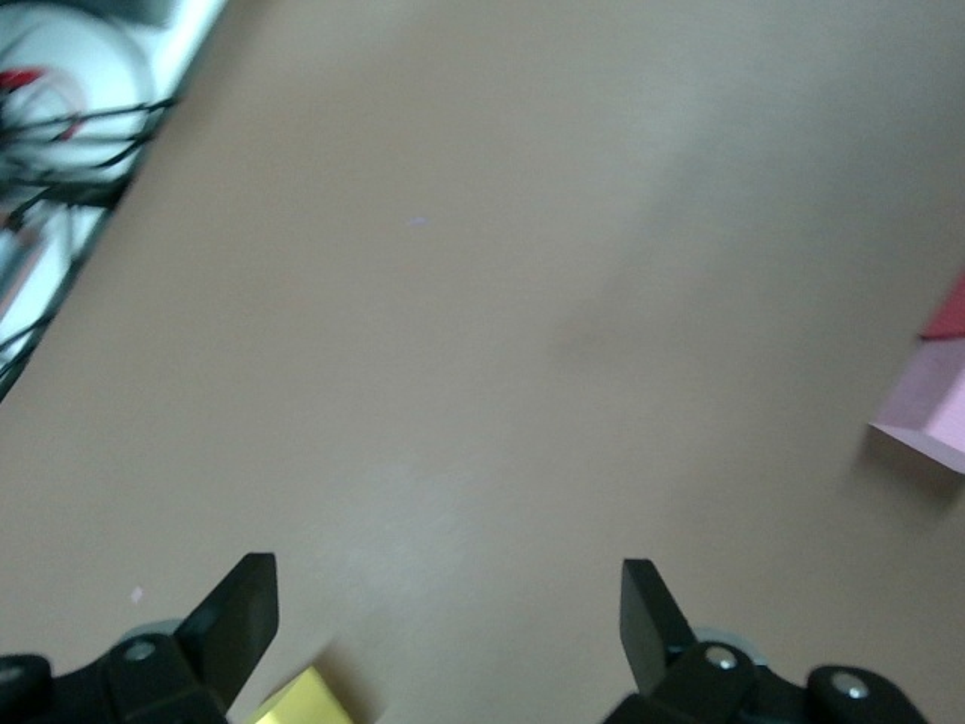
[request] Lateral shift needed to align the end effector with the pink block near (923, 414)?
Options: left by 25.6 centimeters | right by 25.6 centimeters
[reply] right by 25.6 centimeters
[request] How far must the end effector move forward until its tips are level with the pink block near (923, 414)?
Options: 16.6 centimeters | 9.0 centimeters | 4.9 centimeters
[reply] 16.6 centimeters
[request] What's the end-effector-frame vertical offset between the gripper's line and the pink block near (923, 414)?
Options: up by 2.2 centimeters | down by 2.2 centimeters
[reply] up by 2.2 centimeters
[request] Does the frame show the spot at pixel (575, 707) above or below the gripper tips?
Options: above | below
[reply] below
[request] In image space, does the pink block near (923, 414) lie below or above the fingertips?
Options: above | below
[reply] above
